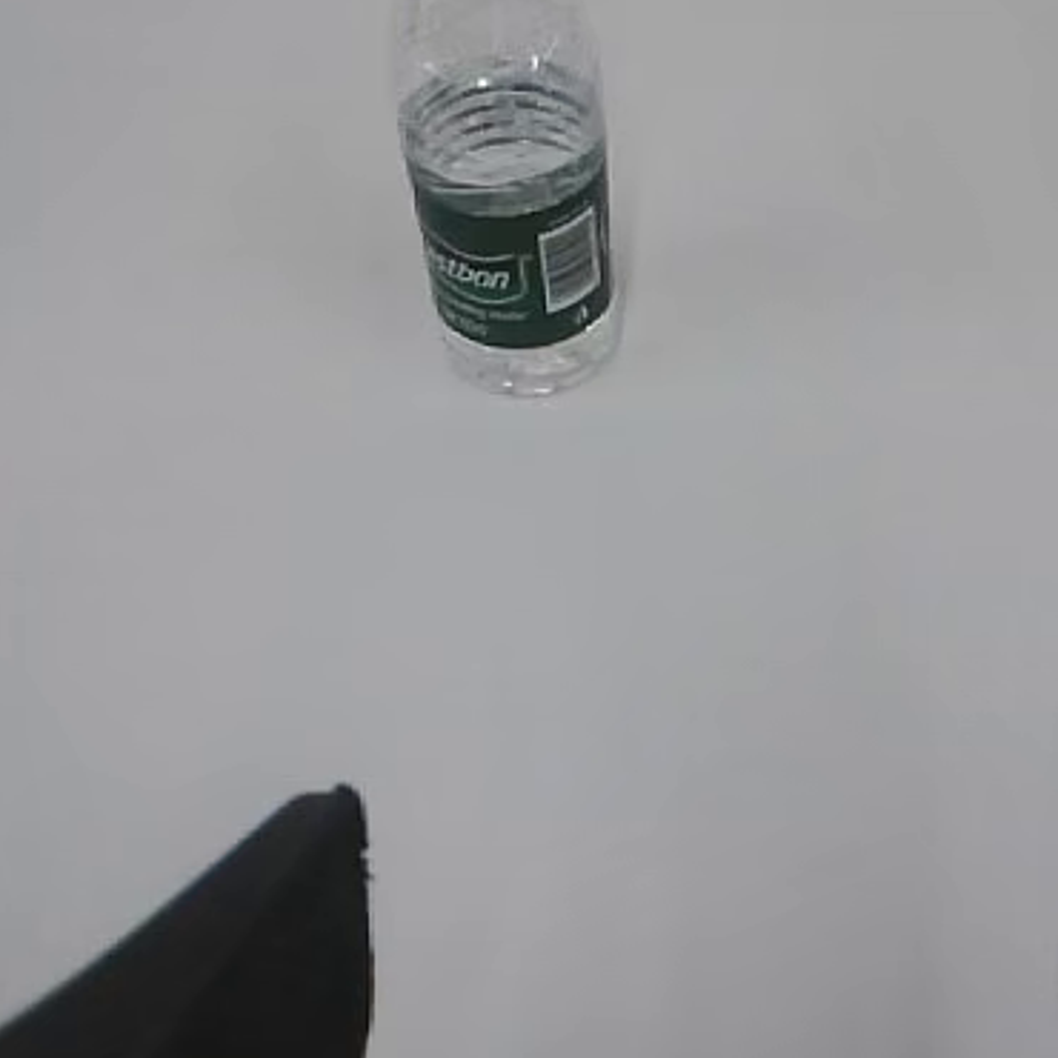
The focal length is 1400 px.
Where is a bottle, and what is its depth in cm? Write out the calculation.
Pixel: (498, 90)
Endpoints: (408, 157), (605, 140)
Size in the image = sqrt((605 - 408)^2 + (157 - 140)^2) = 198 px
True size ≈ 5.5 cm
Depth = focal length * true size / size in the image = 1400 * 5.5 / 198 = 38.9 cm
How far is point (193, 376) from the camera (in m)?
0.463
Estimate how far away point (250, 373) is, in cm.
46.5
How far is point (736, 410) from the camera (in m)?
0.460
